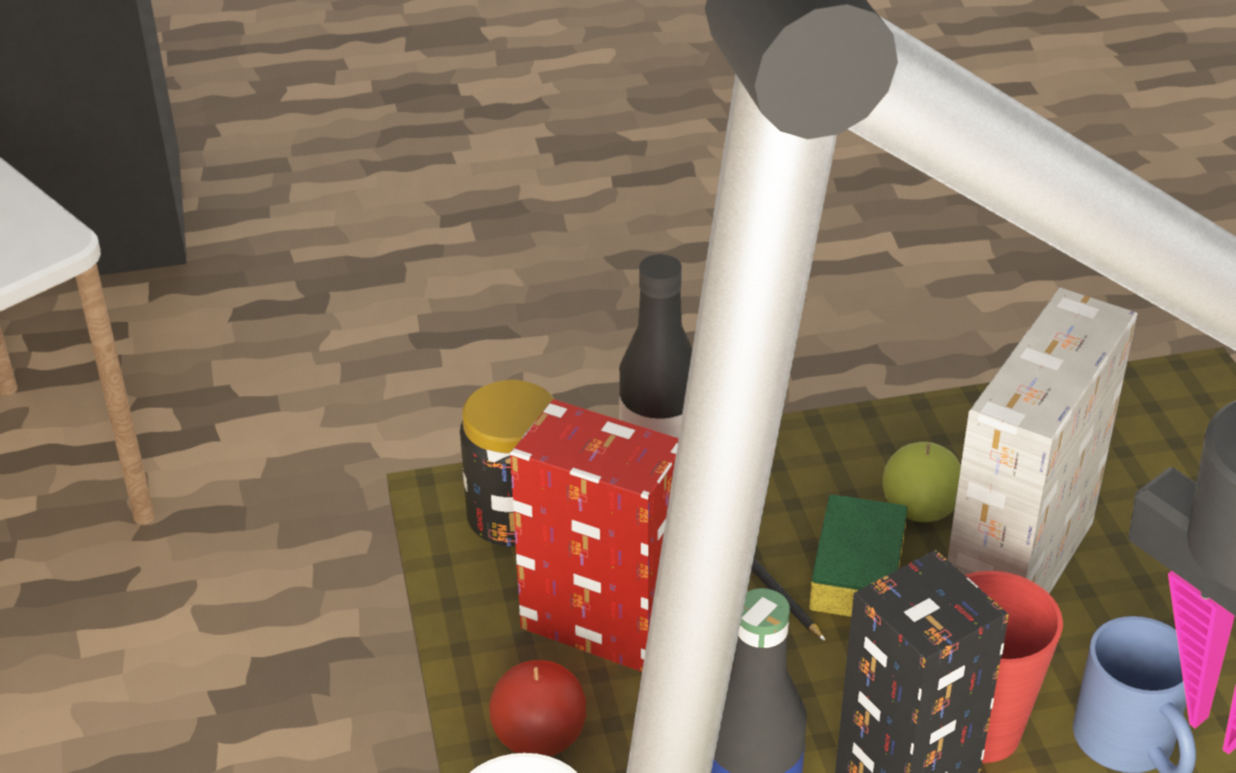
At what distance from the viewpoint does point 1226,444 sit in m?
0.90

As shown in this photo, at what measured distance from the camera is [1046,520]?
1.28 m

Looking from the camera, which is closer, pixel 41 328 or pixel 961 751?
pixel 961 751

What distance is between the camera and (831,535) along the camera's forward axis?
4.549 feet

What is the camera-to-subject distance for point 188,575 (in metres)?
2.49

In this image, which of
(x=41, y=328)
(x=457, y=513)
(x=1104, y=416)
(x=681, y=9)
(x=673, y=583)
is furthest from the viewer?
(x=681, y=9)

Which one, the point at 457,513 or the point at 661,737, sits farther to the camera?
the point at 457,513

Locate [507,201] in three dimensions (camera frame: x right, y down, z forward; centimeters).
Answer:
(-18.7, -31.3, 316.2)

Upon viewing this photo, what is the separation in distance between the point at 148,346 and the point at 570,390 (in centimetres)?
66.1

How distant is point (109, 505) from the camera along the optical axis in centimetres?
259.3

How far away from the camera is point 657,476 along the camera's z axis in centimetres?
123.4

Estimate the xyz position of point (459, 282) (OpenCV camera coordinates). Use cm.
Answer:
(-25.4, -16.6, 298.6)

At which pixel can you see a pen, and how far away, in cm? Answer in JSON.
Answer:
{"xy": [793, 603], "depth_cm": 137.1}

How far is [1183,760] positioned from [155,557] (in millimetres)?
1642

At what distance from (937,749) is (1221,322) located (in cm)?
44.6

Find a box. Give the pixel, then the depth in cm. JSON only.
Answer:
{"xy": [1042, 443], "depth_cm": 121.5}

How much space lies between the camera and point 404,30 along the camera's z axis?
3618 millimetres

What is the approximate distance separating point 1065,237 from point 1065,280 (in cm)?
227.8

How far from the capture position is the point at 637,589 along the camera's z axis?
127.9cm
